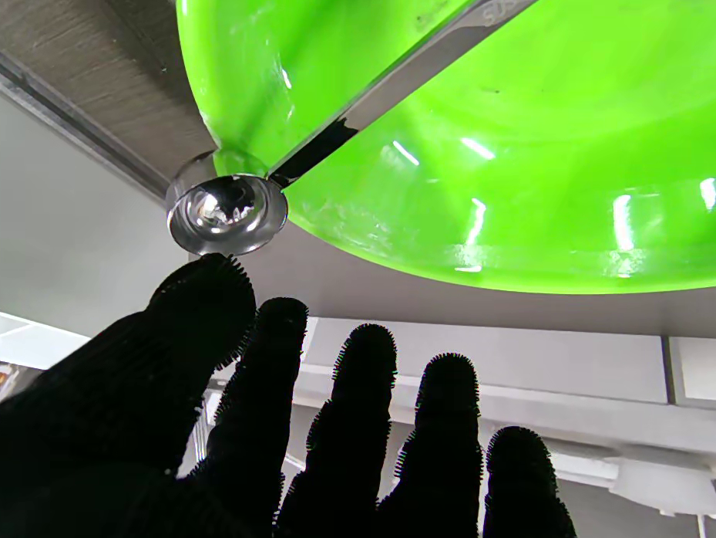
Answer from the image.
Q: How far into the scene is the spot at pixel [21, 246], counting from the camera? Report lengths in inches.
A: 5.8 inches
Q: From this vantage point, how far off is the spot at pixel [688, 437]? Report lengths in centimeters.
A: 32.6 centimeters
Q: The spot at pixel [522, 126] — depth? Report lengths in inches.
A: 6.2 inches
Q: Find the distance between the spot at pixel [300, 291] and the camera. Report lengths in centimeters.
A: 41.6 centimeters
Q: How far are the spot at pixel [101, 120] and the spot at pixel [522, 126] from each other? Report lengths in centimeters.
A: 19.1 centimeters
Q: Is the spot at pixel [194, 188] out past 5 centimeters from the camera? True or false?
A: true
